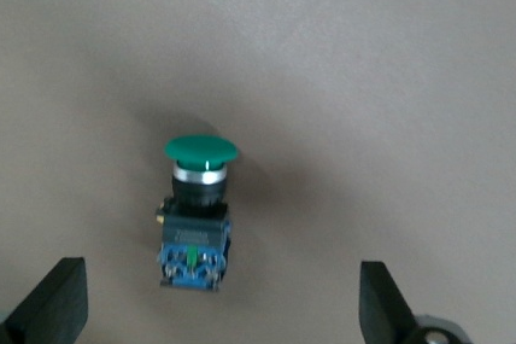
Q: sideways move needed to align with the button at 198,210?
A: 2.0 cm to the left
Q: Distance the end effector must still advance to come level with the button at 198,210?
A: 8.2 cm
